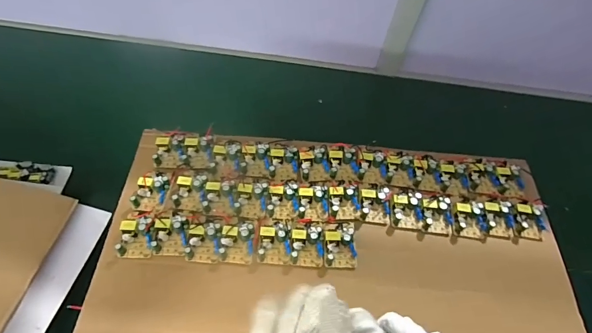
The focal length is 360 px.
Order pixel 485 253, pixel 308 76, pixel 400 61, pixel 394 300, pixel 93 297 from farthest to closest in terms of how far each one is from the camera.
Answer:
pixel 308 76
pixel 400 61
pixel 394 300
pixel 485 253
pixel 93 297

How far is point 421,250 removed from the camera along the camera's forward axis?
0.447 m

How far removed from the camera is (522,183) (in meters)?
0.459

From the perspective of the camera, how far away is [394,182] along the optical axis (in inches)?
17.71

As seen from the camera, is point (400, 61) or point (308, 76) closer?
point (400, 61)

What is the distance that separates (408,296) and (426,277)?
0.107ft

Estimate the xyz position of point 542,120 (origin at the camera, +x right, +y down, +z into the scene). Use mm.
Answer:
(598, -112, 885)

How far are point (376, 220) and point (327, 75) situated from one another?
520 millimetres

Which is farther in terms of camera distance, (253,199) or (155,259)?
(253,199)

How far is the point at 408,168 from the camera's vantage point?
1.507 ft

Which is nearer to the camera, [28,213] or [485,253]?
[485,253]

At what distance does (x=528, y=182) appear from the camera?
1.510ft

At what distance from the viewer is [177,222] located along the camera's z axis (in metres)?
0.390

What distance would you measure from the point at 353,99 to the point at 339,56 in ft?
0.339

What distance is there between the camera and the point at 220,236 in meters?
0.391

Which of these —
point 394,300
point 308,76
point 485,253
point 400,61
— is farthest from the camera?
point 308,76

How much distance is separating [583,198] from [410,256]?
637 millimetres

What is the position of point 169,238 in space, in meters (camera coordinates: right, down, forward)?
(-0.138, 0.078, 0.394)

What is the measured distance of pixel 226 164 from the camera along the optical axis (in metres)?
0.447

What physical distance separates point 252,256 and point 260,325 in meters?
0.103

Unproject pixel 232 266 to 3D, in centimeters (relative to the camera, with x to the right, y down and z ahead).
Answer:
(-6.7, 10.6, 38.4)

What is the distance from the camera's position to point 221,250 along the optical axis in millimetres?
374

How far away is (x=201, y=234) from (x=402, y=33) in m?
0.567
